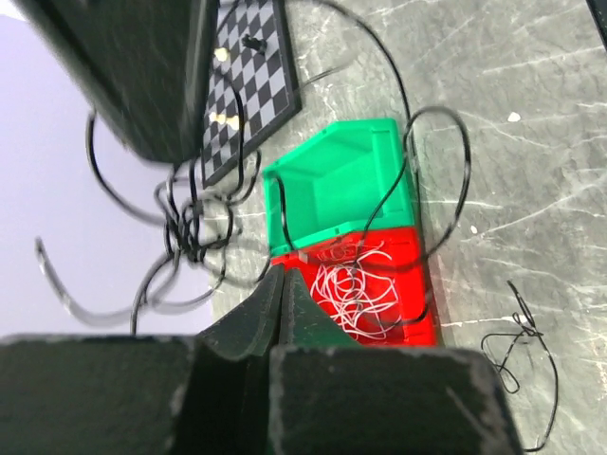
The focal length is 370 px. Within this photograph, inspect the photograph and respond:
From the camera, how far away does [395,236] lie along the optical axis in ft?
1.215

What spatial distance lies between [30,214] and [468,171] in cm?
67.3

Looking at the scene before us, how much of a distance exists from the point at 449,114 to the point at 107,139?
0.648m

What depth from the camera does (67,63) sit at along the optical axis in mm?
72

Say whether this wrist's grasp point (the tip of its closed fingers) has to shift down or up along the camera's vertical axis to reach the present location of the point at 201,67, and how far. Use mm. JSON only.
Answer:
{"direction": "up", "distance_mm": 53}

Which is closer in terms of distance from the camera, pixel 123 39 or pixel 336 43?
pixel 123 39

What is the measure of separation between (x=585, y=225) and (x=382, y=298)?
8.02 inches

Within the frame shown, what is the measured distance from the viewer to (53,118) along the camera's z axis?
68.2 centimetres

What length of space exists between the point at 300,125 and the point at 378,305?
0.300m

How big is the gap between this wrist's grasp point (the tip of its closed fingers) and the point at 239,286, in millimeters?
549

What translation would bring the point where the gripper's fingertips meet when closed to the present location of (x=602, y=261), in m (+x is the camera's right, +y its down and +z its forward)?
(0.233, 0.006, 0.128)

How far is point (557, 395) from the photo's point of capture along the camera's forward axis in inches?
11.60

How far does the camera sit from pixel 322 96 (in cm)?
53.2

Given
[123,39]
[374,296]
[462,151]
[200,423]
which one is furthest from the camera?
[374,296]

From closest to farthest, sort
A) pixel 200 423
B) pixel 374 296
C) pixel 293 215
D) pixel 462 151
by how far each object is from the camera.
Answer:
pixel 200 423 → pixel 462 151 → pixel 374 296 → pixel 293 215

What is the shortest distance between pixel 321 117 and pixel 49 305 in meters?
0.532

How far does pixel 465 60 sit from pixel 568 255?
8.31 inches

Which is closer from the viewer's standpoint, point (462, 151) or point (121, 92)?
point (121, 92)

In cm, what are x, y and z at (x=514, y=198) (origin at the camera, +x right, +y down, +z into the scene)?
(18.9, -2.8, 32.7)

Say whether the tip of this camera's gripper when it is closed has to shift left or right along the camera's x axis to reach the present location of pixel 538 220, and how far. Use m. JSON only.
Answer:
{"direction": "right", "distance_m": 0.206}

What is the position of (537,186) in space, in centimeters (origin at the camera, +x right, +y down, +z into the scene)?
(20.1, -3.7, 31.4)

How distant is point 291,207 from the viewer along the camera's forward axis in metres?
0.500

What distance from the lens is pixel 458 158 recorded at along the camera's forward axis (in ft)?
1.213

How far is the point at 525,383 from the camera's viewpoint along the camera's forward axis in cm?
31.2

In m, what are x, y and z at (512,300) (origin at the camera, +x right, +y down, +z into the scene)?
(0.185, 0.062, 0.324)

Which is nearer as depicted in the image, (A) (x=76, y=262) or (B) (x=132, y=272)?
(A) (x=76, y=262)

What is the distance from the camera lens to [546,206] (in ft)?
1.008
